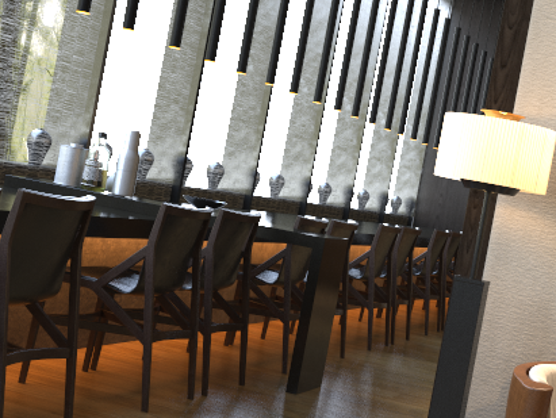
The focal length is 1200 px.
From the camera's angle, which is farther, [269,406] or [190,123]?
[190,123]

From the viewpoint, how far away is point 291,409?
5.36m

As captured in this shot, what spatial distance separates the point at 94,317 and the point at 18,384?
473mm

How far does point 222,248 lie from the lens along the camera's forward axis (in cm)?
546

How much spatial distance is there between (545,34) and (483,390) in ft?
4.19

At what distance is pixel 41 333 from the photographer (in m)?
5.63

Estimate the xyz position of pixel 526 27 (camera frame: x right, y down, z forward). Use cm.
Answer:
(88, -64, 419)

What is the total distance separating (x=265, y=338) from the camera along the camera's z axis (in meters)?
7.49

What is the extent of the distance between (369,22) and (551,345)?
5.70 metres

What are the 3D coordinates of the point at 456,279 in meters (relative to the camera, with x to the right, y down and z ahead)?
(0.59, 0.23, 3.89)

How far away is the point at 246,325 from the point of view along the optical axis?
18.8 feet

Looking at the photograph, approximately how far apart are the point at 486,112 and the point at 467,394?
933mm

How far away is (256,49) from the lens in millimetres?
10539

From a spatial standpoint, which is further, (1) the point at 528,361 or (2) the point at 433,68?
(2) the point at 433,68

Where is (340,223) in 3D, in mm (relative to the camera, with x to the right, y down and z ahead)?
(359, 85, 6857)

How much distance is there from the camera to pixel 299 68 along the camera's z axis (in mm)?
8131

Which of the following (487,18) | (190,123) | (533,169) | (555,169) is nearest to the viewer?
(533,169)

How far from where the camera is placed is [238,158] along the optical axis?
418 inches

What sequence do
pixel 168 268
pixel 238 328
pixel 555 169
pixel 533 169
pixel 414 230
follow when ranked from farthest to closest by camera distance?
pixel 414 230
pixel 238 328
pixel 168 268
pixel 555 169
pixel 533 169

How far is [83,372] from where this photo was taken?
540cm

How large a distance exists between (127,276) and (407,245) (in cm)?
359

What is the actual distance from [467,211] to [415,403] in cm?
209

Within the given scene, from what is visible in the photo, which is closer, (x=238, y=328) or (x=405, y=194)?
(x=238, y=328)
